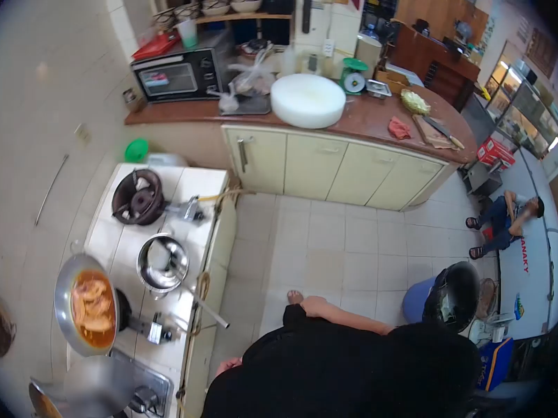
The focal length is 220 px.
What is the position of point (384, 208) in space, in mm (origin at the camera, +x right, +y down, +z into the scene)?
(902, -2, 1673)

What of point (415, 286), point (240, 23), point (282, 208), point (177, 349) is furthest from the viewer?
point (282, 208)

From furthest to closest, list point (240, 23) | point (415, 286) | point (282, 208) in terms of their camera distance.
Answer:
1. point (282, 208)
2. point (415, 286)
3. point (240, 23)

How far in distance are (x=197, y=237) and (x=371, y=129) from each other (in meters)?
1.064

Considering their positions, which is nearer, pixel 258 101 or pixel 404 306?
pixel 258 101

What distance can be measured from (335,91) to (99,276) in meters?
1.404

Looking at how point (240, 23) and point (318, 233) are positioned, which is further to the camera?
point (318, 233)

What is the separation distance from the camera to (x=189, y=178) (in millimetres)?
1020

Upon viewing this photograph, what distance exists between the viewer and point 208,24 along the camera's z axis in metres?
0.823

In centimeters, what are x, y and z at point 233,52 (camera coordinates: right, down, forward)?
(-25.6, -92.5, 99.9)

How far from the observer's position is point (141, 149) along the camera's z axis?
1218 mm

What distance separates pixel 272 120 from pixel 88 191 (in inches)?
43.64

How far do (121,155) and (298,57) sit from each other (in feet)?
4.269

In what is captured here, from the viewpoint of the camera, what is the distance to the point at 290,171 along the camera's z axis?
144.7cm

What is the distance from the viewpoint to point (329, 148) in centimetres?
115.2

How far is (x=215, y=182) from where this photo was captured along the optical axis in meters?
1.018

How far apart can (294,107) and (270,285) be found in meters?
1.160

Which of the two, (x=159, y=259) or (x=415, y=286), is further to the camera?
(x=415, y=286)

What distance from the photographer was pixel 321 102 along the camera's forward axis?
0.964 metres

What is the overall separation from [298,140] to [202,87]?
0.637 metres

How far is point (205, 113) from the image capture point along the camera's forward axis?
3.884 feet

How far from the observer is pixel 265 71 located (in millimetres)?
1054

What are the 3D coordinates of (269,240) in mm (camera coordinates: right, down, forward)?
(-75, 243, 1632)
